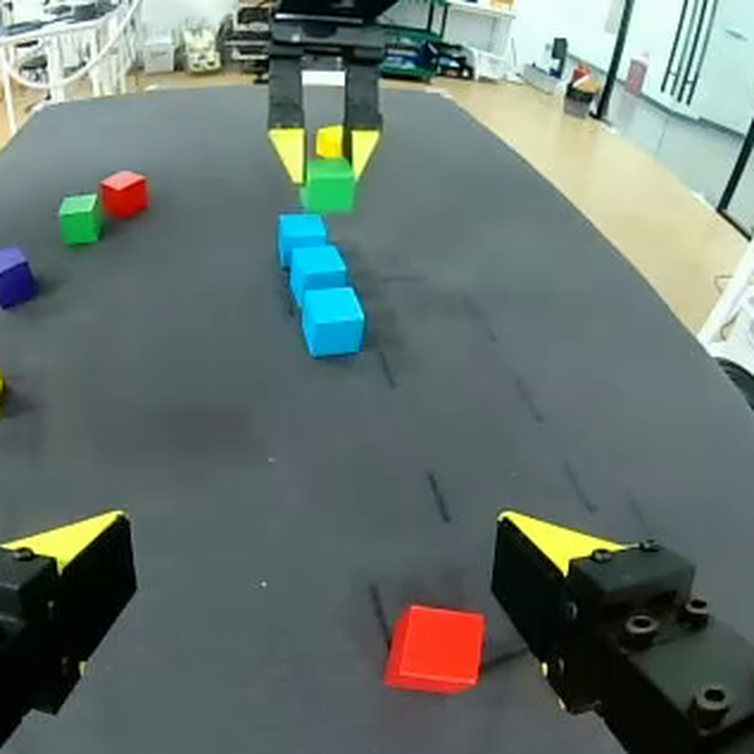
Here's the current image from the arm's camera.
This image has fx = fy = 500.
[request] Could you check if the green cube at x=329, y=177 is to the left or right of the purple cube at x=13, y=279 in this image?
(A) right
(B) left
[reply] (A)
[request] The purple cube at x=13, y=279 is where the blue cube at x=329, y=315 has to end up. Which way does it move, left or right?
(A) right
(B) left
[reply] (B)
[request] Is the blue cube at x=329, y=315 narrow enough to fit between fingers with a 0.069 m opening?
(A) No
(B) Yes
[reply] (B)
